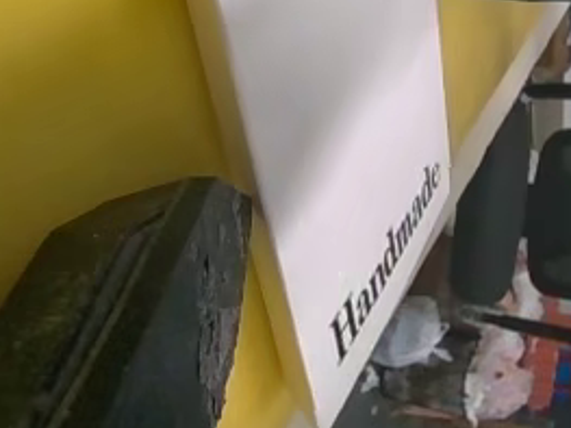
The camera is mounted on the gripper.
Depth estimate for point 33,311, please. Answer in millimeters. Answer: 73
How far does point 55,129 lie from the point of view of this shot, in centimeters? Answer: 8.6
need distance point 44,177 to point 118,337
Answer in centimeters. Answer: 2.2
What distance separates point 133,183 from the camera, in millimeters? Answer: 96
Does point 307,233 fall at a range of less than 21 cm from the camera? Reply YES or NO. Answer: YES.
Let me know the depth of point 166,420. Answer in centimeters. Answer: 7.7
